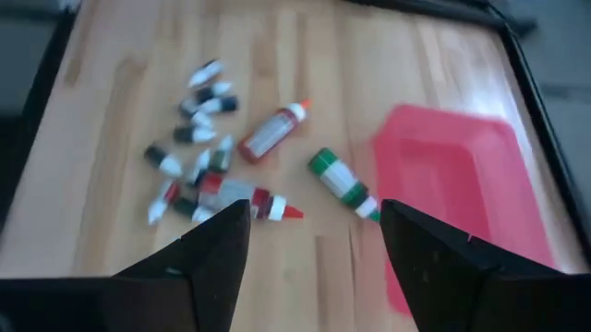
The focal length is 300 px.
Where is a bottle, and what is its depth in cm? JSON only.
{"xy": [259, 142], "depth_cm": 35.3}
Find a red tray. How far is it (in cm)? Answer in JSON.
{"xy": [450, 165], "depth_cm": 44.4}
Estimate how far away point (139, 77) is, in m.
0.385
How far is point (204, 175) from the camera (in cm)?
33.1
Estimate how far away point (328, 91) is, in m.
0.445
